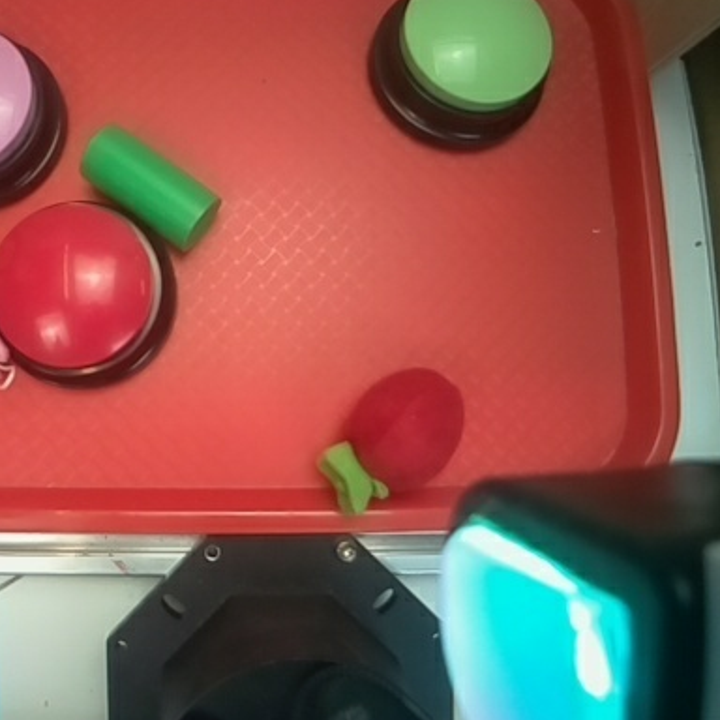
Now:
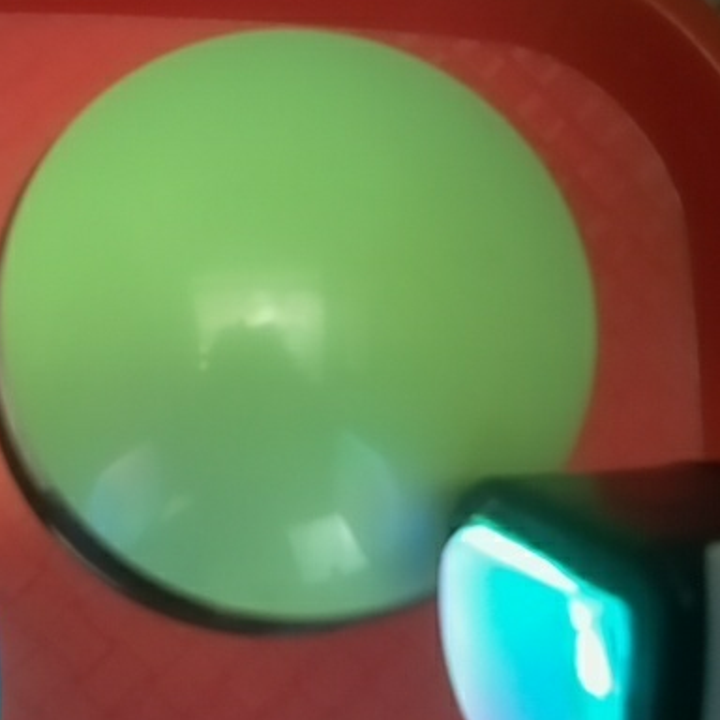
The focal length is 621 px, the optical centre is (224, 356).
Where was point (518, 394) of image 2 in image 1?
[531, 56]
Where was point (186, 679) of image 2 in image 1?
[436, 174]
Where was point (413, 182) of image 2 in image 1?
[502, 7]
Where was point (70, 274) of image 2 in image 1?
[424, 29]
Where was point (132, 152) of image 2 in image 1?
[434, 1]
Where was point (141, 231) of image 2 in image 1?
[439, 19]
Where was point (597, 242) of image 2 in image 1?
[561, 40]
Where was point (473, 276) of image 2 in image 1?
[518, 29]
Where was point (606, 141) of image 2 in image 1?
[563, 7]
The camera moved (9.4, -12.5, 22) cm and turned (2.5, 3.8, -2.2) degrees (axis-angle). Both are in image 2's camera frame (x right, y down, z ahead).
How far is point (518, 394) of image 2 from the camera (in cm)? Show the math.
Same point in image 1: (531, 56)
Lens distortion: too large to triangulate
Depth ≈ 6.9 cm
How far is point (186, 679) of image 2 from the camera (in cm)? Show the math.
Same point in image 1: (436, 174)
Lens distortion: too large to triangulate
Depth ≈ 9.6 cm
